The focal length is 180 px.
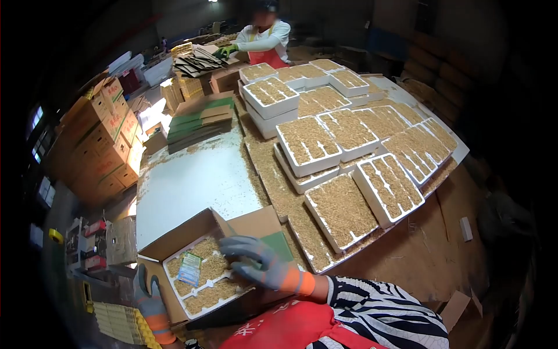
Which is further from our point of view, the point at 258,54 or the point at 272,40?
the point at 258,54

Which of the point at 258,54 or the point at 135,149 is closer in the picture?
the point at 258,54

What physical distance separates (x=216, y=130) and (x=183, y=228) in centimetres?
60.5

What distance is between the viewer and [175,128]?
2.996 feet

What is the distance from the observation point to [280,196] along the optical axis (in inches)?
27.73

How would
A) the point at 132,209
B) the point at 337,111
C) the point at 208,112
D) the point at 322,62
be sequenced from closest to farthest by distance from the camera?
the point at 337,111 → the point at 208,112 → the point at 322,62 → the point at 132,209

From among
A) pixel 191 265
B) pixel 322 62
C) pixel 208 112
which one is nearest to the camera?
pixel 191 265

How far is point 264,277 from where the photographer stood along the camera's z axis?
0.875 ft

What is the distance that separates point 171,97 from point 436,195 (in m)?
5.194

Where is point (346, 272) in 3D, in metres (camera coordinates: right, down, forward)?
(0.393, 0.737, 1.242)

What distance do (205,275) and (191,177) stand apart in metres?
0.655

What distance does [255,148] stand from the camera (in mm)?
860

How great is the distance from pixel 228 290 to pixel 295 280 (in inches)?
7.71

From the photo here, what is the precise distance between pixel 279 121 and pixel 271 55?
2.608 ft

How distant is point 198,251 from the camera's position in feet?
1.289

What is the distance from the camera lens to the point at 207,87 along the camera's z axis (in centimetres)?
298.2

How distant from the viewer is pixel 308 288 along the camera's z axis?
291 mm

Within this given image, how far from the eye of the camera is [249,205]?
0.759 meters

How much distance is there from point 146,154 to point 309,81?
128.2cm

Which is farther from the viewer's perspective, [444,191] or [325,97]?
[444,191]

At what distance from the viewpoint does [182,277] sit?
34.5 cm

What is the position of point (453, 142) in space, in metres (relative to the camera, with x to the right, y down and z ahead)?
(0.917, -0.215, 0.726)

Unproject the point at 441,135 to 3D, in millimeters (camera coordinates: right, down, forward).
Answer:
(811, -245, 739)
